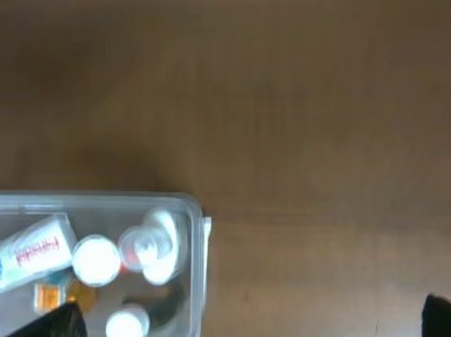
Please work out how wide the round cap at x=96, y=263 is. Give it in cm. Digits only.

3.5

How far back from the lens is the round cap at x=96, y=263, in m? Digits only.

0.250

